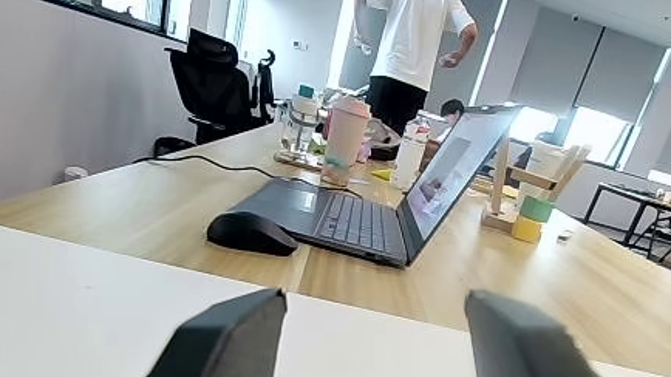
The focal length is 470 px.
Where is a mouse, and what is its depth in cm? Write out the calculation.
Pixel: (245, 230)
Edges: (210, 225), (292, 238)
Span in pixels = √((292 − 210)² + (238 − 225)²) = 83 px
Physical span ≈ 8.4 cm
Distance = focal length × physical span / span in pixels = 470 × 8.4 / 83 = 47.6 cm
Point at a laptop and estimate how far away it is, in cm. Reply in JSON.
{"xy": [326, 218], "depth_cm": 62.4}
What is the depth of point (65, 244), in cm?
37.0
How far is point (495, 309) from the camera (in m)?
0.082
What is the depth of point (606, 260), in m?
0.915
